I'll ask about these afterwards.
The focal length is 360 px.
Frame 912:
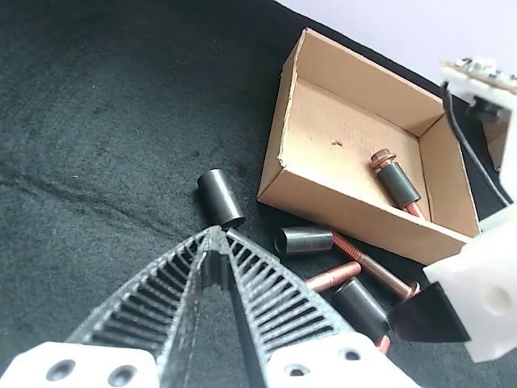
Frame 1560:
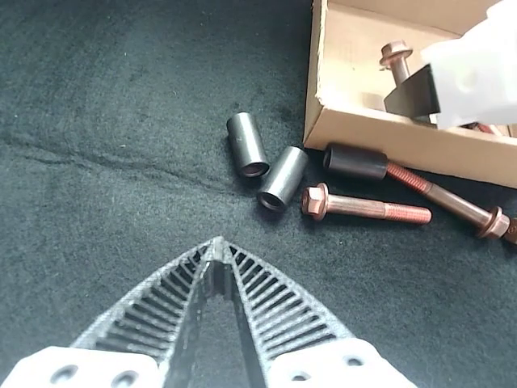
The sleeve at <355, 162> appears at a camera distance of 20 centimetres.
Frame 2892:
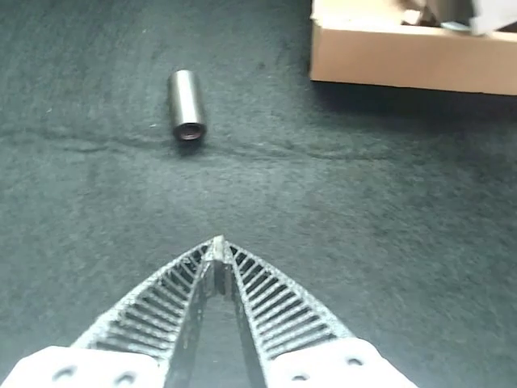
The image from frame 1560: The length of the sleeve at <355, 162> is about 3 centimetres.
